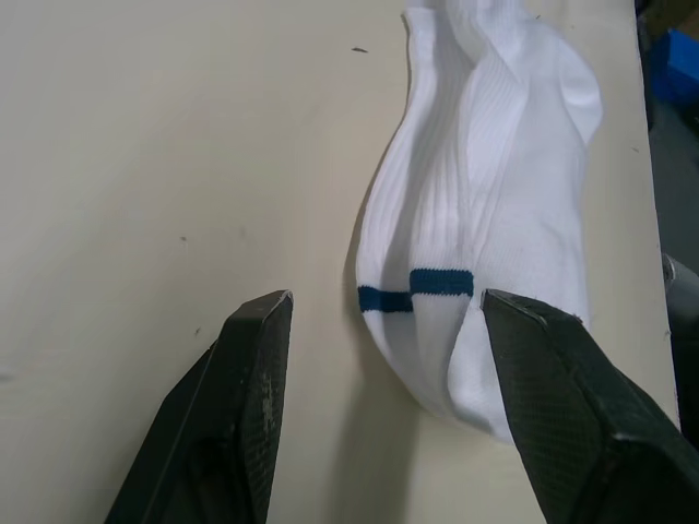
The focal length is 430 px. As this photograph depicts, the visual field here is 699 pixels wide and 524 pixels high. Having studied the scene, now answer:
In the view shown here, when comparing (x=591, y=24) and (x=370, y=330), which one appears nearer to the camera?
(x=370, y=330)

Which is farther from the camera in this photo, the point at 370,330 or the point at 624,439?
the point at 370,330

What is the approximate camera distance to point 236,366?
0.066 m

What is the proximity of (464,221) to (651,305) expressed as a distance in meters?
0.104

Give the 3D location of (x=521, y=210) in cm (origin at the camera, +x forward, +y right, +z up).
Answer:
(14.2, 5.7, 1.7)

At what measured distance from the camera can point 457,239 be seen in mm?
122

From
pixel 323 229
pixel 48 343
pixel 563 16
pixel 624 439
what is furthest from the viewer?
pixel 563 16

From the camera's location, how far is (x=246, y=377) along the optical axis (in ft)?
0.210

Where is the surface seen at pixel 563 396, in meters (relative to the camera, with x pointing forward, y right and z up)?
(0.064, 0.032, -0.021)

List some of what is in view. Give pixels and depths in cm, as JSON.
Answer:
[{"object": "socks", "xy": [480, 218], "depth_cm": 13.5}]

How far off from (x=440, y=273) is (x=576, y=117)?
0.467 feet

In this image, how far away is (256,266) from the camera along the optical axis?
0.132m

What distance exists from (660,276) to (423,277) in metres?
0.132

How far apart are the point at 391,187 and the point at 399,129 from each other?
34 millimetres

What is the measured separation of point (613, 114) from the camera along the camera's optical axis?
23.9cm

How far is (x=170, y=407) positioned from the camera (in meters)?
0.063

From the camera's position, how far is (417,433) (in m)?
0.117

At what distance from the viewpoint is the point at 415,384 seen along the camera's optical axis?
117mm
